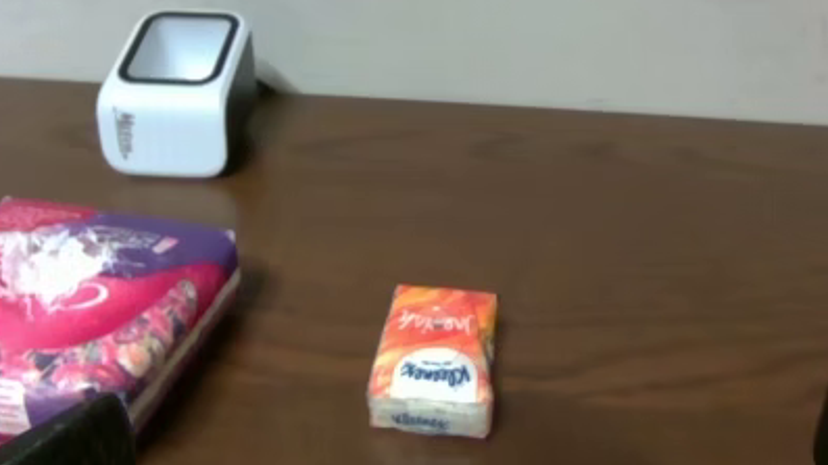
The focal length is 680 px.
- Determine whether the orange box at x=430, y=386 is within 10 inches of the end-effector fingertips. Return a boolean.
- true
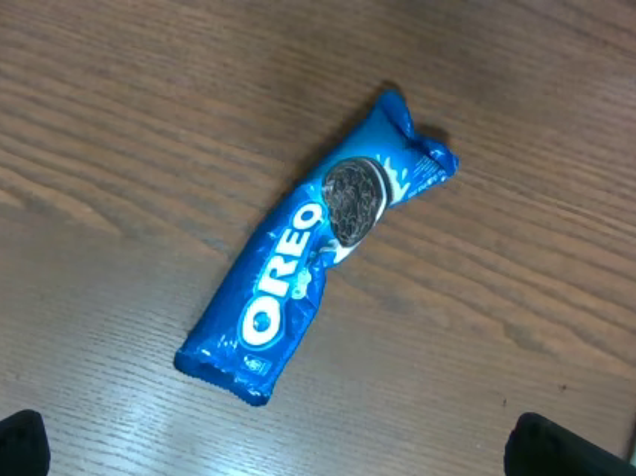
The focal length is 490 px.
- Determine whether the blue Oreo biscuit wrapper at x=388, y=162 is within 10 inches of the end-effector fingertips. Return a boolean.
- true
